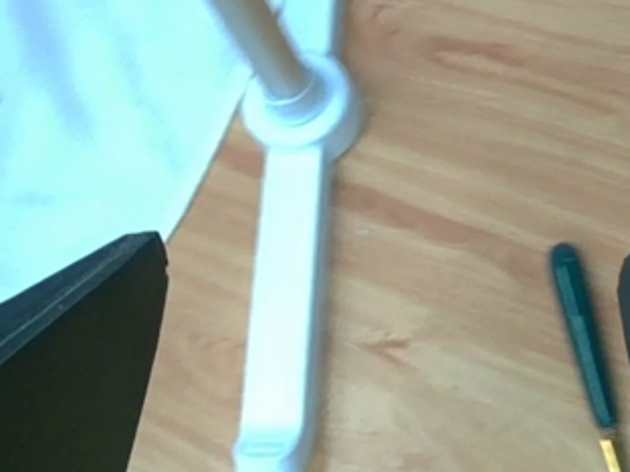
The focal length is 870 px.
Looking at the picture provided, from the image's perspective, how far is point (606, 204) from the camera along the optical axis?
0.406 m

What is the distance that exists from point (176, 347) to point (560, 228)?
19.8 centimetres

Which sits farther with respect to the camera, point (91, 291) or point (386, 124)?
point (386, 124)

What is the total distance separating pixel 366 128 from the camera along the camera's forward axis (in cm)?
45.6

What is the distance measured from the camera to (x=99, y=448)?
0.125 metres

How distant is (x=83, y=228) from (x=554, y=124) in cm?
25.7

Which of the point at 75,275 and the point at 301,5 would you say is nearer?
the point at 75,275

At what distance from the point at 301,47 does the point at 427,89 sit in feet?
0.234

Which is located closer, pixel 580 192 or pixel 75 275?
pixel 75 275

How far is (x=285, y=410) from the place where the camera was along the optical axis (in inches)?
15.71

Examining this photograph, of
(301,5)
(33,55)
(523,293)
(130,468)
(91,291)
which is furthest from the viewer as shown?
(33,55)

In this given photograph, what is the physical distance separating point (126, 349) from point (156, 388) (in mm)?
320

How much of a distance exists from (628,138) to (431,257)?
113 millimetres

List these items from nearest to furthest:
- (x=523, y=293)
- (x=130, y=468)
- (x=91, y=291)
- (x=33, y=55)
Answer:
(x=91, y=291), (x=523, y=293), (x=130, y=468), (x=33, y=55)

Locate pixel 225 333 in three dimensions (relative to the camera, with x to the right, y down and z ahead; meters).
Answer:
(-0.043, 0.048, 0.444)

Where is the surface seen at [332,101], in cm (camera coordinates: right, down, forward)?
(0.9, -6.9, 44.0)

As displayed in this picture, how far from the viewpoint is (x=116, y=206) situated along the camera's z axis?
0.484m

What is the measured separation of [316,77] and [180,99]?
0.100 meters

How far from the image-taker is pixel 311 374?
1.344 feet

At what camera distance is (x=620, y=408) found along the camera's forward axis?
37.6 cm

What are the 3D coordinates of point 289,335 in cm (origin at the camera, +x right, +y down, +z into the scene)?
(-1.1, 4.5, 41.1)

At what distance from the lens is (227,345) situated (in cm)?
44.1

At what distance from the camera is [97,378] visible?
12.2cm
